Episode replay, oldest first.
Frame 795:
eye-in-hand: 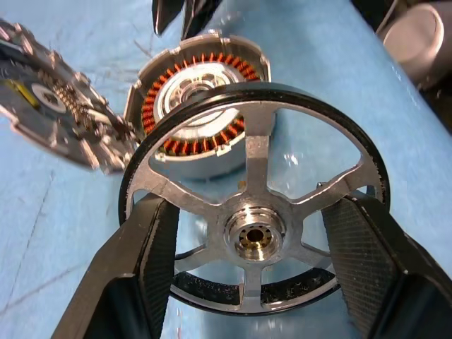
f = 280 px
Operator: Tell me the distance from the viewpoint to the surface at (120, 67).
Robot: 0.236 m.
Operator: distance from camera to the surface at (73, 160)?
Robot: 0.096 m.
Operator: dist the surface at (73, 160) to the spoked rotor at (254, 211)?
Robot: 0.065 m.
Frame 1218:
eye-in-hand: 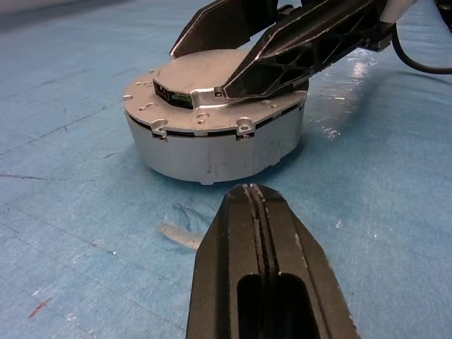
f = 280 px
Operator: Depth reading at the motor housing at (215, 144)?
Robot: 0.116 m.
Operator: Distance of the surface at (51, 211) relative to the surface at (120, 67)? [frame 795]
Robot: 0.130 m.
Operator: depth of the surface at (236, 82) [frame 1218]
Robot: 0.113 m.
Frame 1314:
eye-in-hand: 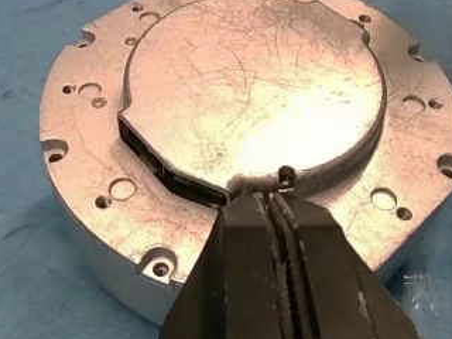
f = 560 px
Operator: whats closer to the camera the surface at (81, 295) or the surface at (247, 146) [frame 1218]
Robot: The surface at (81, 295).
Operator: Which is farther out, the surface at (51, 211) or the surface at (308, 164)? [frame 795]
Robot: The surface at (51, 211).
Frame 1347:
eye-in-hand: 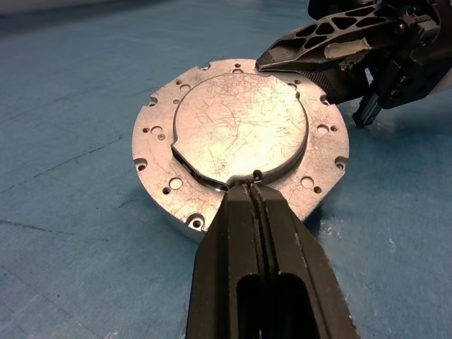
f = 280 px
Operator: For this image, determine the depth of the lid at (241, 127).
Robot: 0.120 m.
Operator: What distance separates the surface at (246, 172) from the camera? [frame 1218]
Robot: 0.129 m.
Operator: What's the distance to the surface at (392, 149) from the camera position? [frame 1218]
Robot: 0.157 m.
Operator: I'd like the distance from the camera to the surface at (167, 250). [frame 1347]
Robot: 0.123 m.
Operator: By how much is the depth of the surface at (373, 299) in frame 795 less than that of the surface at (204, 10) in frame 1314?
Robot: 0.071 m.
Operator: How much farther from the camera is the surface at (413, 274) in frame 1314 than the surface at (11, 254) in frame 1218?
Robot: 0.028 m.
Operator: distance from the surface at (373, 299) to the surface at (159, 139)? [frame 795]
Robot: 0.070 m.
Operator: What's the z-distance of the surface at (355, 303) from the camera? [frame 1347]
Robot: 0.105 m.
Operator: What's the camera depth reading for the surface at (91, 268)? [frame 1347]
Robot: 0.114 m.
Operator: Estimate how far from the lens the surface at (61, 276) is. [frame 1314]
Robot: 0.134 m.
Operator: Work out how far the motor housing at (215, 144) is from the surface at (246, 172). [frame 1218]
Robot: 0.022 m.
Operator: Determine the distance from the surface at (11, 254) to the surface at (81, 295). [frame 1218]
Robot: 0.041 m.
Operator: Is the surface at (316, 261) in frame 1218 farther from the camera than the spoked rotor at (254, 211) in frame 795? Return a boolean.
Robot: False
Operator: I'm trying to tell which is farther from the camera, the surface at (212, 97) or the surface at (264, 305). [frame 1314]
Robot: The surface at (212, 97).
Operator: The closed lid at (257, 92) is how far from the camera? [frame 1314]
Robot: 0.122 m.
